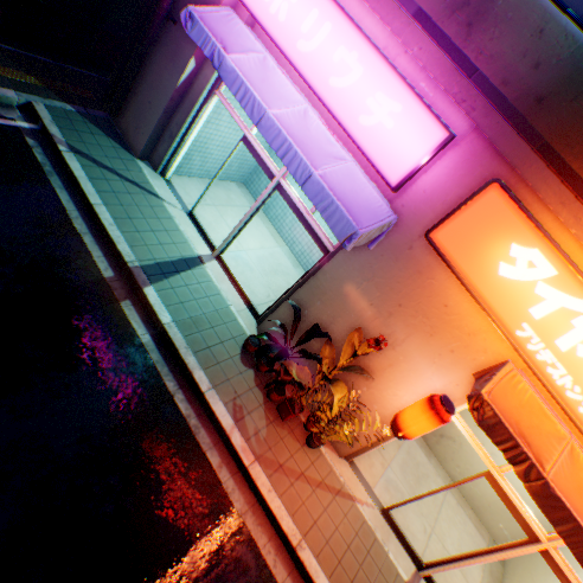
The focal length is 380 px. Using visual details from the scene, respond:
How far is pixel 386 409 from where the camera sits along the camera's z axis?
6700mm

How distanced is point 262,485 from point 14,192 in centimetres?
641

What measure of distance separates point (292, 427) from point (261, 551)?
6.73 feet

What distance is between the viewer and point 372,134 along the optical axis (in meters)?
5.86

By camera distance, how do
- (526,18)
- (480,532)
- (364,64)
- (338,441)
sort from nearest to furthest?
(526,18) → (364,64) → (338,441) → (480,532)

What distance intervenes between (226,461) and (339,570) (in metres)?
2.49

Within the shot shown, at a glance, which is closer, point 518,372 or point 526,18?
point 526,18

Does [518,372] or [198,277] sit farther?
[198,277]

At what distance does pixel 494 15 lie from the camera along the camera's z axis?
4.68 m

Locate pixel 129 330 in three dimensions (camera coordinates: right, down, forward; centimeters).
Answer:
(-270, 65, 644)

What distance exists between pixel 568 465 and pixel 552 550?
70.7 inches

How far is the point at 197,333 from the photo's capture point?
23.1ft

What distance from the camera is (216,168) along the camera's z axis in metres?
10.3

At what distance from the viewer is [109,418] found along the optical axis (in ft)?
17.7

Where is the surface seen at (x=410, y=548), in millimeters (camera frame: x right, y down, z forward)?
(2264, 4862, 7082)

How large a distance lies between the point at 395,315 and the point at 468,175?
2413mm

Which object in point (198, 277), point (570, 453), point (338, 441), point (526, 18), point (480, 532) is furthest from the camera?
point (480, 532)

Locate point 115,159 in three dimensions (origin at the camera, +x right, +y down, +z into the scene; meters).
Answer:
(-3.85, -2.90, 8.47)

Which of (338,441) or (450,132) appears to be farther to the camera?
(338,441)

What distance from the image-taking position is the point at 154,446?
18.3 ft

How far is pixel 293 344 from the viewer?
7.64m

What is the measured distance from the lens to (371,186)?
20.1 feet

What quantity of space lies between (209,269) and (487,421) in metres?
5.93
